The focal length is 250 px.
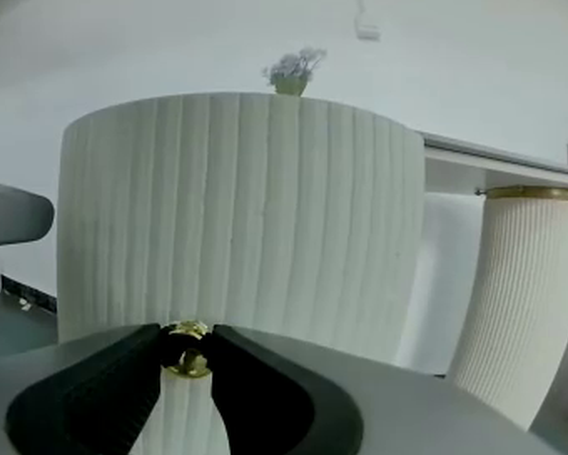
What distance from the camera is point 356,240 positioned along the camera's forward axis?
129mm

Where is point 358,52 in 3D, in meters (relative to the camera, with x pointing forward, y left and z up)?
(0.856, -0.318, 0.622)

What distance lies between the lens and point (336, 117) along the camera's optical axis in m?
0.12

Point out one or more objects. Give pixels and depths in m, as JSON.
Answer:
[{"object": "drawer", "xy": [238, 213], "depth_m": 0.111}]

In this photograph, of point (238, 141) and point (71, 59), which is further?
point (71, 59)

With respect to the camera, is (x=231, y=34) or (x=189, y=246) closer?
(x=189, y=246)

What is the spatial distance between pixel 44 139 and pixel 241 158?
1.42 meters

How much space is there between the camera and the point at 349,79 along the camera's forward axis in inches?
33.86

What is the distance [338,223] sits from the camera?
4.84 inches

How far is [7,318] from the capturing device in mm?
706

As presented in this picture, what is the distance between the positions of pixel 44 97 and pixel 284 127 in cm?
154.0

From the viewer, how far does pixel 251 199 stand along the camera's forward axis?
111 mm

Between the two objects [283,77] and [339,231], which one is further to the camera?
[283,77]

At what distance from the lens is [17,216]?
0.07 metres

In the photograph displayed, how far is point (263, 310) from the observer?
4.59 inches

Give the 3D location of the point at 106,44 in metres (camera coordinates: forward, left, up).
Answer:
(0.808, 0.777, 0.892)

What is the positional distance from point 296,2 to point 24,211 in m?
1.19

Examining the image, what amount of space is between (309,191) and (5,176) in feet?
5.69
